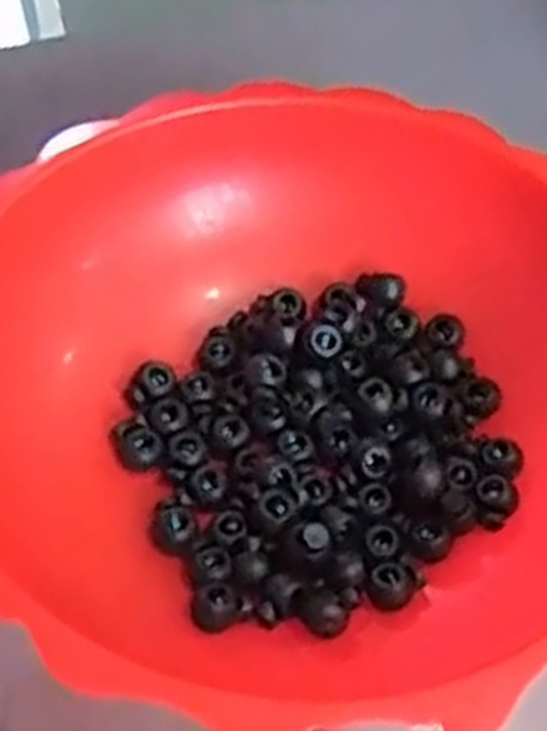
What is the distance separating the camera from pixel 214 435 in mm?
411

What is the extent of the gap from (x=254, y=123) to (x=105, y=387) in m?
0.11

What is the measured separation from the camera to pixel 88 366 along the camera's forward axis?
0.41 metres

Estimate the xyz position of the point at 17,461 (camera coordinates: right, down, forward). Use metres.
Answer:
(-0.082, 0.031, 0.375)

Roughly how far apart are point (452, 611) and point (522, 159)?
0.17 meters

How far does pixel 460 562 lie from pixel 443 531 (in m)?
0.01

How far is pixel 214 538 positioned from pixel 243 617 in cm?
3.1

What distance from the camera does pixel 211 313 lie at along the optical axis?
427mm

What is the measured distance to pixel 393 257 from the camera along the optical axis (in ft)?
1.45

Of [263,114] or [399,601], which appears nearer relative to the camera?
[399,601]

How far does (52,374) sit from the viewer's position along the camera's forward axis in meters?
0.40

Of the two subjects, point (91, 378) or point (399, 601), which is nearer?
point (399, 601)

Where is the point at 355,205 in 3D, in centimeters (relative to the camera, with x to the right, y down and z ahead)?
(3.2, -6.2, 44.0)

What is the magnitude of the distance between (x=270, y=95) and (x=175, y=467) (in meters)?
0.14

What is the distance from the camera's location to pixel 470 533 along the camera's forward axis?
38.8 cm

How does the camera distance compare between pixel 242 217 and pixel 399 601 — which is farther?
pixel 242 217

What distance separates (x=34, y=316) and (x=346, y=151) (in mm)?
131

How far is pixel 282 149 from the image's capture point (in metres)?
0.43

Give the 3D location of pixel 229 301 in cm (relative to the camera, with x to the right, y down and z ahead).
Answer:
(-1.6, -2.4, 43.4)

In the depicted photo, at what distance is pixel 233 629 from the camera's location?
0.37 m

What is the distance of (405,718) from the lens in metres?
0.29
